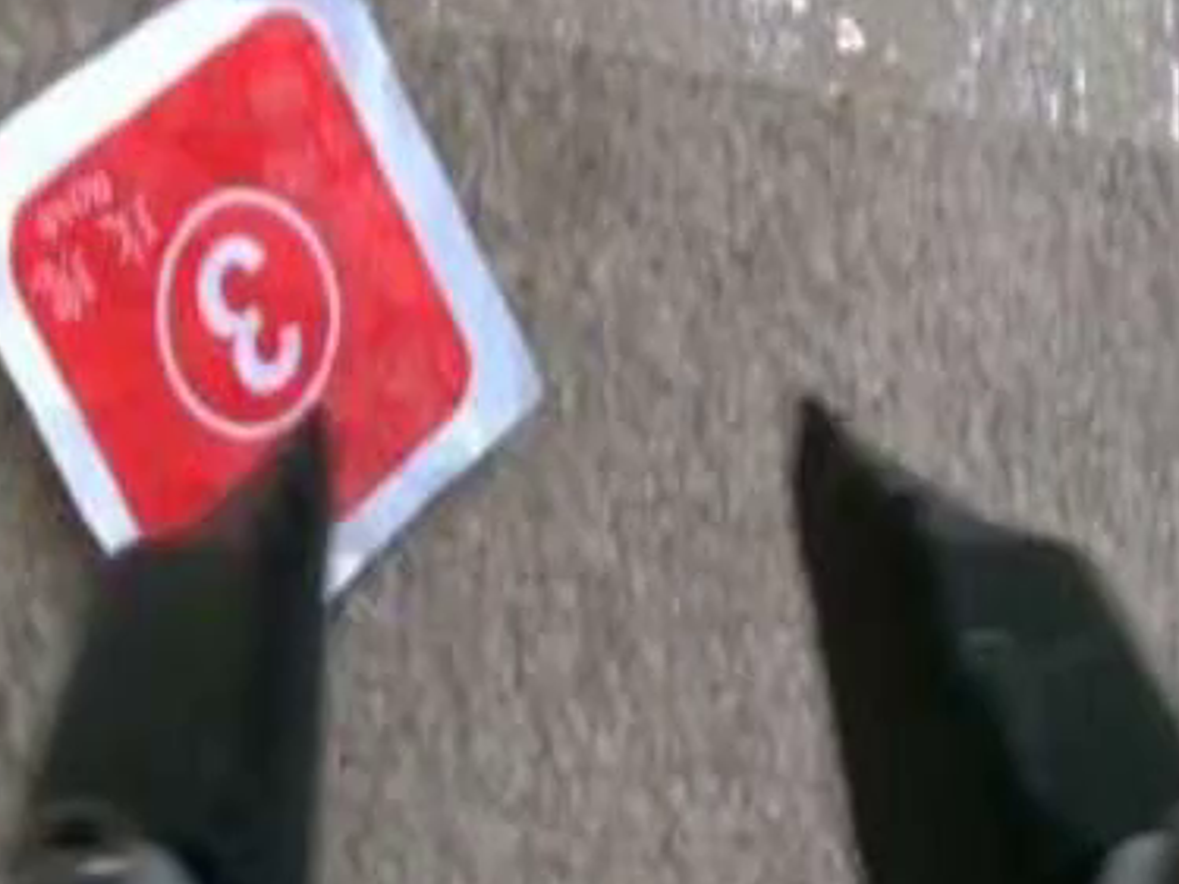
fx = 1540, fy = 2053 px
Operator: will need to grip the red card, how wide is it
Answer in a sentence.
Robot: I'd put it at 5.7 cm.
